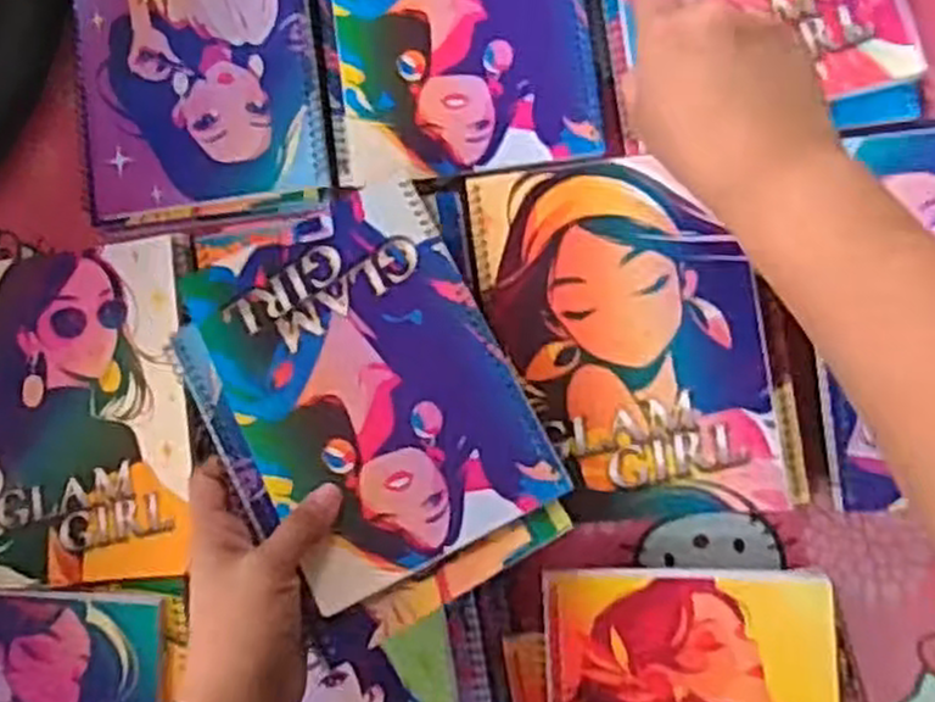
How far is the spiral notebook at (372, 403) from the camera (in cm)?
50.7
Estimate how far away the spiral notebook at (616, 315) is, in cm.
51.4
